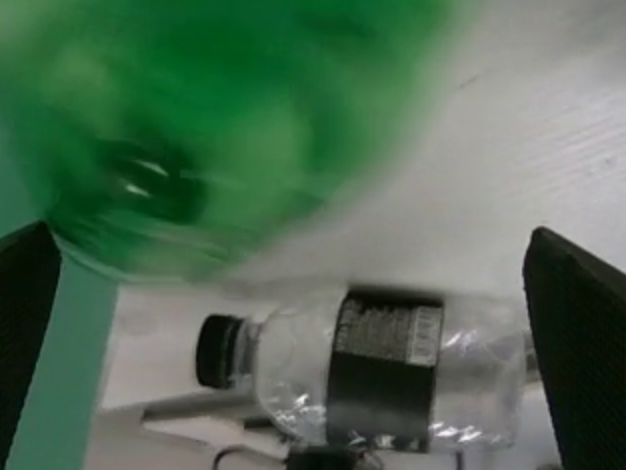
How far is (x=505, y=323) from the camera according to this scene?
321mm

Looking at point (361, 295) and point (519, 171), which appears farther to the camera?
point (361, 295)

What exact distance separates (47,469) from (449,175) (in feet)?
0.432

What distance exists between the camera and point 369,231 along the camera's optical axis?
26.9 centimetres

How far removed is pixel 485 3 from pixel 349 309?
0.193 metres

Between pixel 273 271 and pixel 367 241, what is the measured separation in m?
0.061

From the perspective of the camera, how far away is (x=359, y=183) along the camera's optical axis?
236 mm

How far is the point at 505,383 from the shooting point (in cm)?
31.6

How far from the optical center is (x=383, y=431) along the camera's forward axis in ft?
1.044

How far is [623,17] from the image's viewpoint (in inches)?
5.76

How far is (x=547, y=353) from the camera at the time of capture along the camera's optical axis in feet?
0.445

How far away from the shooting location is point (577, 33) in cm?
15.3

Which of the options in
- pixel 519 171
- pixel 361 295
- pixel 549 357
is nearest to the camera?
pixel 549 357

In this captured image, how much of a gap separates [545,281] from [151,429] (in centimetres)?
86.7

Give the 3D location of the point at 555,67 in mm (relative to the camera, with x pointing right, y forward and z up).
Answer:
(52, 165, 36)

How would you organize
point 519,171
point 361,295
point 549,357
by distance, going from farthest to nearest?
point 361,295 > point 519,171 > point 549,357

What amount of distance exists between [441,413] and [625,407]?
216 mm

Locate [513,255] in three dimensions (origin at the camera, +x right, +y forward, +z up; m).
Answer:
(0.070, 0.273, -0.006)

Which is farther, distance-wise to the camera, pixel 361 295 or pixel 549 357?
pixel 361 295

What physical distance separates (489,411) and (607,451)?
0.696ft

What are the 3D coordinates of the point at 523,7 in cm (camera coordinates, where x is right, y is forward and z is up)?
(4.1, 14.8, 4.4)

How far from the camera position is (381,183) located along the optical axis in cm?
23.3
